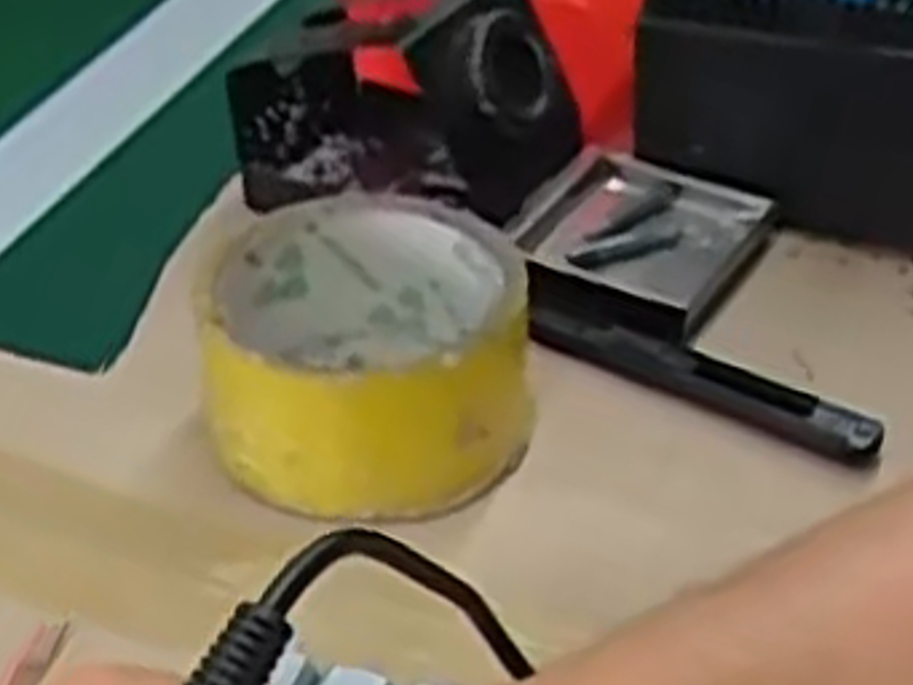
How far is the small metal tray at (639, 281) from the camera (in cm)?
52.7
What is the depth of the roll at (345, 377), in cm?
45.4
